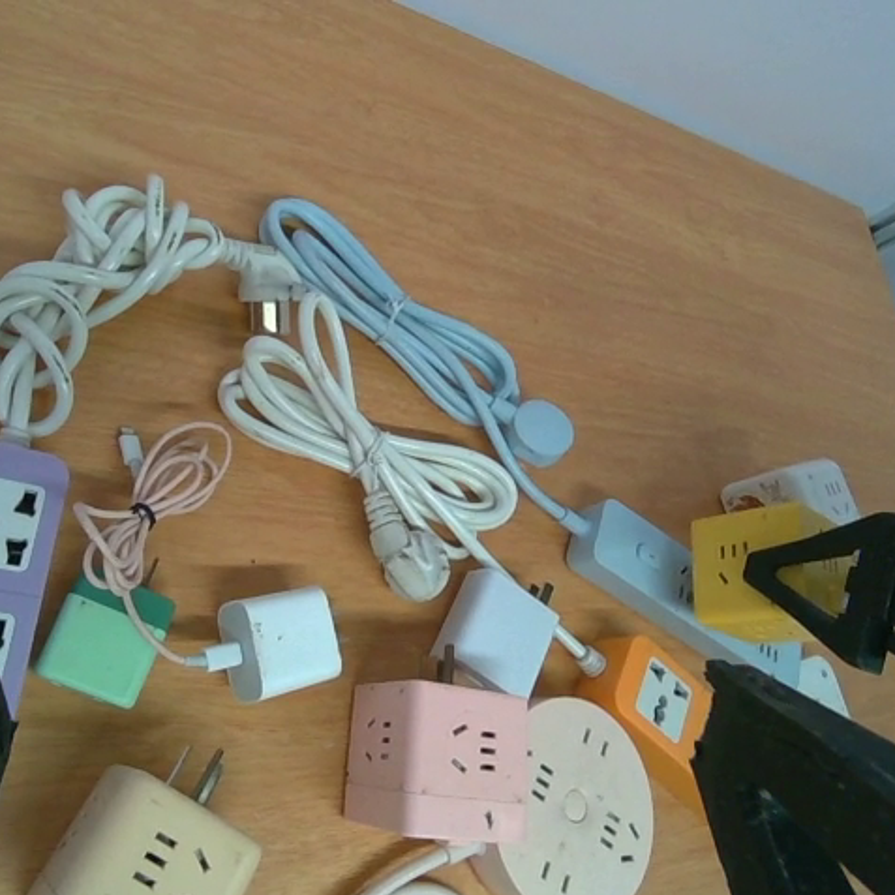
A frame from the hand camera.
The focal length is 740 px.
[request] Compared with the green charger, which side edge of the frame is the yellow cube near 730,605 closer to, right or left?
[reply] right
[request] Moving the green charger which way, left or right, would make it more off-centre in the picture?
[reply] left
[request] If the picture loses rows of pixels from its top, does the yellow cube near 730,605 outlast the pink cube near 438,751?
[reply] no
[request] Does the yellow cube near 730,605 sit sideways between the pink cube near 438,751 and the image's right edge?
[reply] yes
